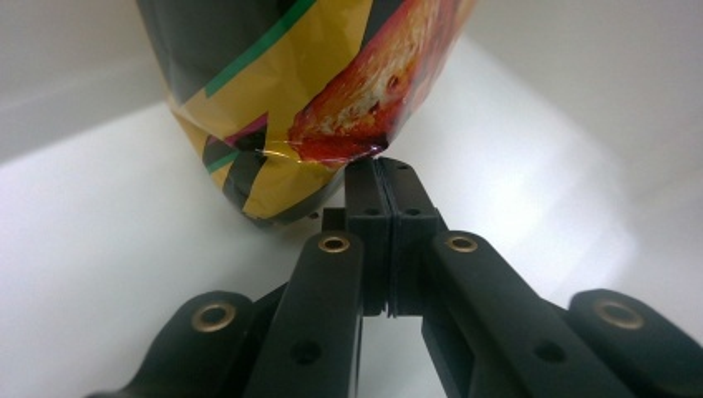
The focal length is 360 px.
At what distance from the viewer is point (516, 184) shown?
14.8 centimetres

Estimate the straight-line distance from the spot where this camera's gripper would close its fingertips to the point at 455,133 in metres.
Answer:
0.068

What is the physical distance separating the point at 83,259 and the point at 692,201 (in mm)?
203

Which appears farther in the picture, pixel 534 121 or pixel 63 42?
pixel 534 121

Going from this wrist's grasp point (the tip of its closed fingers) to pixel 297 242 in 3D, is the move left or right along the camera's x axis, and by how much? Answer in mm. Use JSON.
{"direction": "left", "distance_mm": 20}

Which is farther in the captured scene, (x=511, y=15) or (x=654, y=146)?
(x=511, y=15)

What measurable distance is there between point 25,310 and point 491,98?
18.8 cm

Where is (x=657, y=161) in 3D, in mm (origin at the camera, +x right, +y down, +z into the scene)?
(125, -15, 145)

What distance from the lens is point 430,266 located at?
0.247 ft

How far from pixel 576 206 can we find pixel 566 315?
105 mm

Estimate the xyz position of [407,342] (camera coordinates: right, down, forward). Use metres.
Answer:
(0.017, 0.043, 0.109)

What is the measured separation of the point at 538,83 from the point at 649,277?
0.319 ft

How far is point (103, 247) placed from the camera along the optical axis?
0.103 m

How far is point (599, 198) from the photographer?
153mm

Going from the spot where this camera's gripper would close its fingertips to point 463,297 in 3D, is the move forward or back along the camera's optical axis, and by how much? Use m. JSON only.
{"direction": "back", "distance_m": 0.046}

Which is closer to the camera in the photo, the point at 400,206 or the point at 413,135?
the point at 400,206

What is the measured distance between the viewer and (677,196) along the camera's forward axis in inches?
5.35

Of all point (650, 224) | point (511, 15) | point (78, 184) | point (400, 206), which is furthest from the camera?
point (511, 15)

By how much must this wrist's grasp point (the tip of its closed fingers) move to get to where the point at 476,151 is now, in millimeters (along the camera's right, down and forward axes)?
(49, -16, 46)

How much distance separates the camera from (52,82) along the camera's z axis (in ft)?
0.403

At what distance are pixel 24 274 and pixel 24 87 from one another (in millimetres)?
66

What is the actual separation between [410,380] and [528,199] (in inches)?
3.40

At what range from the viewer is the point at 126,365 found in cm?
8.9

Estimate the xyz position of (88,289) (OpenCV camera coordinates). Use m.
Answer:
(-0.071, 0.024, 0.096)

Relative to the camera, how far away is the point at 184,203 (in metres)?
0.117

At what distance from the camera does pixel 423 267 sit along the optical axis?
0.079 m

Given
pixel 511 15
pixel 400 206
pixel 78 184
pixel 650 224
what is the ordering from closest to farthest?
pixel 400 206 → pixel 78 184 → pixel 650 224 → pixel 511 15
